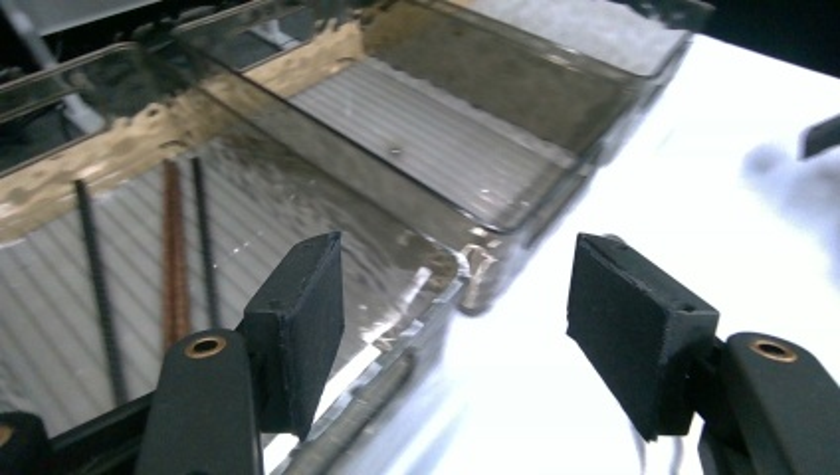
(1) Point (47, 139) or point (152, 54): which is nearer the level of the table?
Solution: Point (47, 139).
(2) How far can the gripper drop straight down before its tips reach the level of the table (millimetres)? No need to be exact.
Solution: About 126 millimeters.
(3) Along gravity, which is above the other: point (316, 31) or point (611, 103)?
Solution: Point (611, 103).
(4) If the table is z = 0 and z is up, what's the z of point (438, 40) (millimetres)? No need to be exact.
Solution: About 50 millimeters.
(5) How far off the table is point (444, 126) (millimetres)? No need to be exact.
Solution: About 0 millimeters.
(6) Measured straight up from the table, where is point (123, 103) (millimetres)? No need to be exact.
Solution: About 42 millimeters.
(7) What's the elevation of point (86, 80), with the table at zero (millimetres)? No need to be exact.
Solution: About 63 millimeters.
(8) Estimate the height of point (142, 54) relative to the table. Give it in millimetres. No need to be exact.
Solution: About 68 millimeters.
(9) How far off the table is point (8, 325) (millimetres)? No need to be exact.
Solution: About 0 millimeters.
